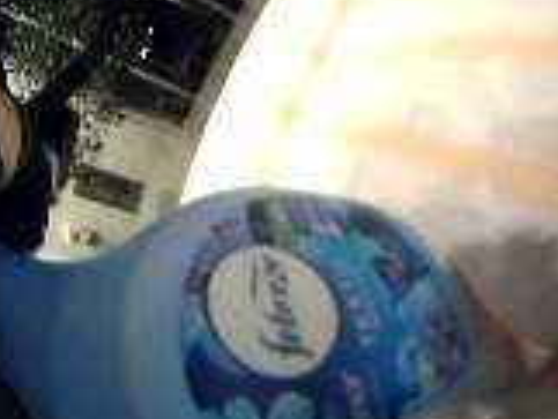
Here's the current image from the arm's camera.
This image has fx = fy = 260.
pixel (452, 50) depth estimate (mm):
100
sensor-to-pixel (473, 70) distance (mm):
89
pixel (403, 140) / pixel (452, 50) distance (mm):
56
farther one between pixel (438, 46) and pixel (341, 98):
pixel (341, 98)
